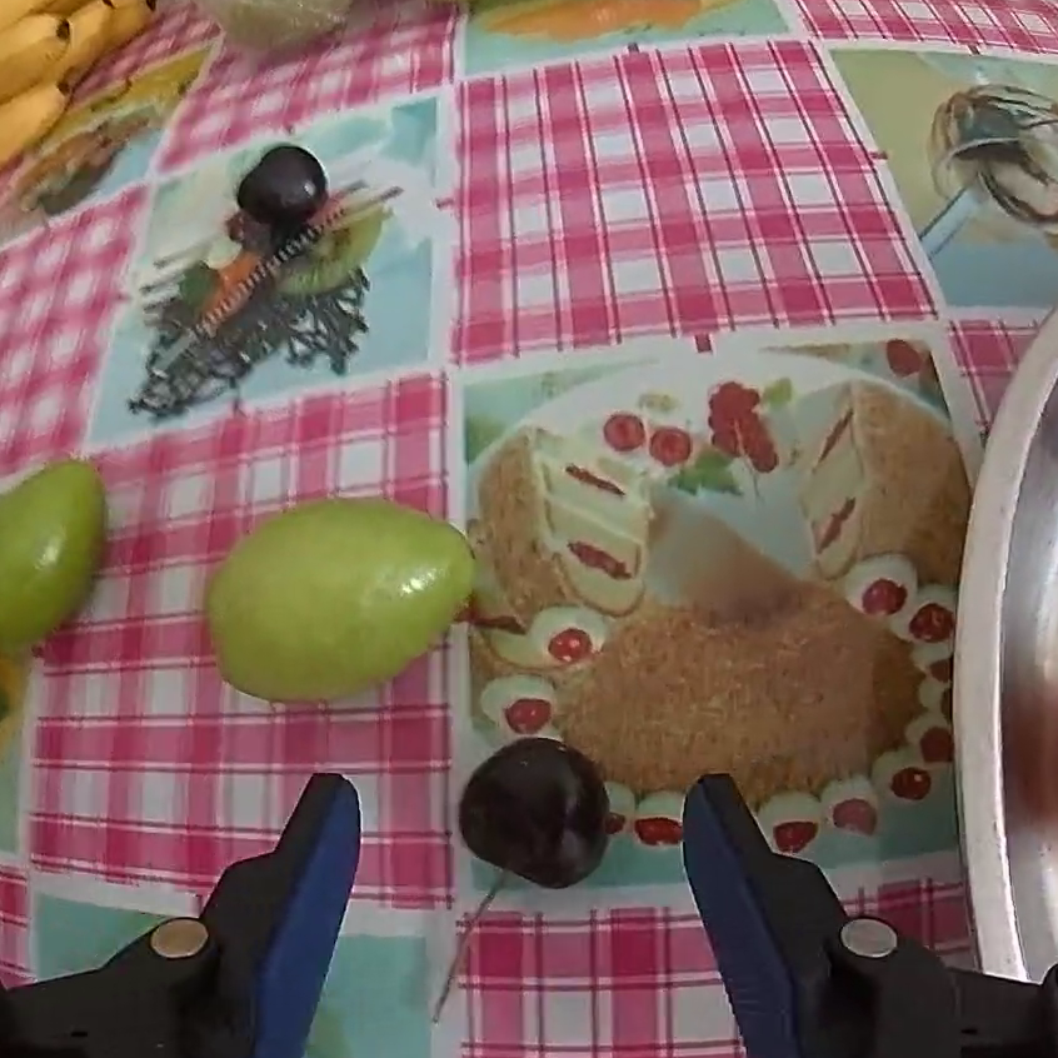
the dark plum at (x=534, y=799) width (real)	3 centimetres
